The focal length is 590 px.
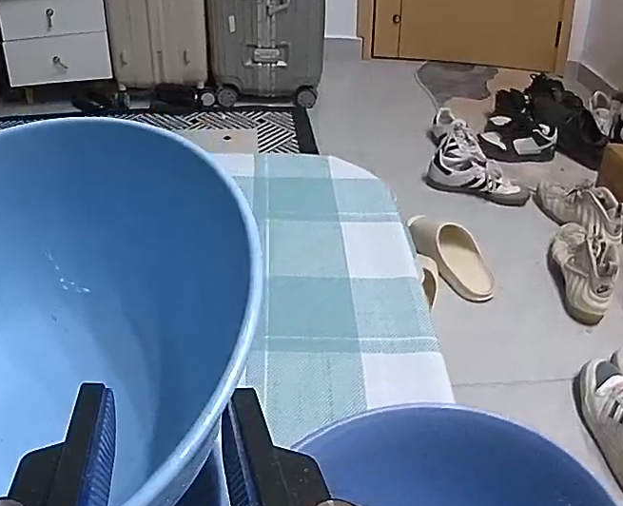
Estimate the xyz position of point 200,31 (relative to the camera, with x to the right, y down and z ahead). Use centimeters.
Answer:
(-36.8, -79.1, 195.2)

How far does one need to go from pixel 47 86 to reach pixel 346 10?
58.50 inches

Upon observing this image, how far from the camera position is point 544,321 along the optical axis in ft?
4.39

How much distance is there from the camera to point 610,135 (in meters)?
2.04

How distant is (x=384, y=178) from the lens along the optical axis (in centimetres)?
181.3

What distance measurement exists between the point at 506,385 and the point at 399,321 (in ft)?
2.59

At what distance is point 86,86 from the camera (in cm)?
212.2

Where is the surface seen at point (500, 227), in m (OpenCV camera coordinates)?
(0.558, -0.072, 1.641)

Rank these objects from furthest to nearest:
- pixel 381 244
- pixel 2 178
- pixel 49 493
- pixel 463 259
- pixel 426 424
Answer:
pixel 463 259 → pixel 381 244 → pixel 426 424 → pixel 2 178 → pixel 49 493

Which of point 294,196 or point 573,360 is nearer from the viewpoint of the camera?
point 294,196

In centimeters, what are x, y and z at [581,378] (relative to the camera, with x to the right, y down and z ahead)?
(60.4, 26.0, 115.9)

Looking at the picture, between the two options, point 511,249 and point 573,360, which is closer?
point 573,360

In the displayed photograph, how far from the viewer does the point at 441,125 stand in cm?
195.2

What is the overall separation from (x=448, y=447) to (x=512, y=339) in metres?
1.07

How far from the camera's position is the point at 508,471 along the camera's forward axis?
0.933 feet

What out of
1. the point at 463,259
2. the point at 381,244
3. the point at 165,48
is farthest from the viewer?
the point at 165,48

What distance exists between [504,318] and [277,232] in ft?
3.02

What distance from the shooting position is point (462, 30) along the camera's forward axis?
112.70 inches

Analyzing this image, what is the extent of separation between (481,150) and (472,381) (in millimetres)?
1006

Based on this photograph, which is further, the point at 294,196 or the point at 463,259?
the point at 463,259

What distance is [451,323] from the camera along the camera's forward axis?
4.288 feet

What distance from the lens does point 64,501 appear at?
7.6cm

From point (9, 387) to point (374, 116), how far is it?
2134 mm
